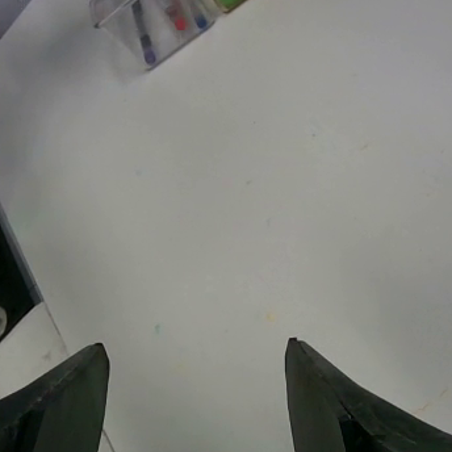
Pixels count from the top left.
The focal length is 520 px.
> Looking down the gripper's axis, how far ahead of the tips is the pen at (146, 40)?
Roughly 342 mm ahead of the tips.
> Which direction and how far sideways to align the fingertips with the pen at (146, 40)?
That's 48 mm to the left.
